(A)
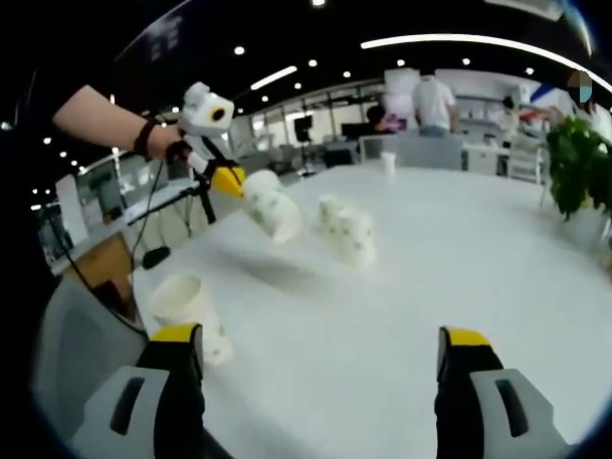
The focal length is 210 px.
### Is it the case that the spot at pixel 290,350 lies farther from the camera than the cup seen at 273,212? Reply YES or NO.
NO.

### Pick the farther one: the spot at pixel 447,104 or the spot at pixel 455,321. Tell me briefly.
Looks like the spot at pixel 447,104.

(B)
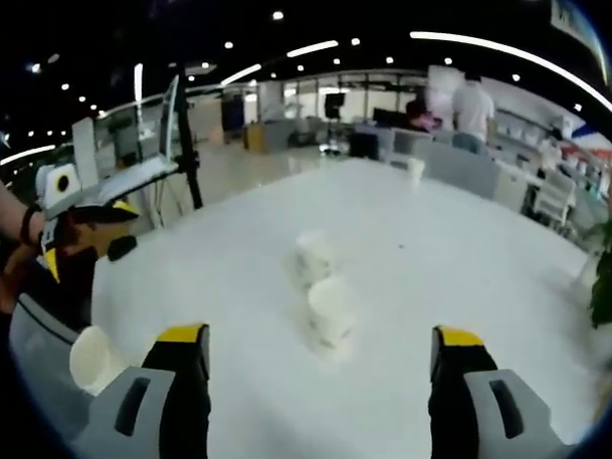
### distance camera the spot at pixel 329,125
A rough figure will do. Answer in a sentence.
That's 4684 millimetres.

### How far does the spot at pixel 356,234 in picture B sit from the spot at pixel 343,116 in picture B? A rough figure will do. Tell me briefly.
approx 5230 millimetres

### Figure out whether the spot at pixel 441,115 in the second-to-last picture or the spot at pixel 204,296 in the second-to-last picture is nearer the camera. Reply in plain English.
The spot at pixel 204,296 in the second-to-last picture, by the look of it.

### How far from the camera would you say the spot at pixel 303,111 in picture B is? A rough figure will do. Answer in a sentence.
Its depth is about 5012 millimetres.

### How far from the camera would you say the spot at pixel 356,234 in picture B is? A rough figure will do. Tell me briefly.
Around 447 millimetres.

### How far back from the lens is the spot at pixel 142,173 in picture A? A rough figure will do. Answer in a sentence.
It's roughly 4238 millimetres from the lens.

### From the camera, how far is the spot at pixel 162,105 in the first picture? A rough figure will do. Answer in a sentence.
The depth is 3587 millimetres.

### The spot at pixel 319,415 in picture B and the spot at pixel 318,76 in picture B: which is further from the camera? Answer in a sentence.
That would be the spot at pixel 318,76 in picture B.

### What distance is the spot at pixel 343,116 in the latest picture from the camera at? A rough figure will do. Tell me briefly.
Roughly 4754 millimetres.

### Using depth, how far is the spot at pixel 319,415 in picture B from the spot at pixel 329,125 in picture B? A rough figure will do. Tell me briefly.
5301 millimetres

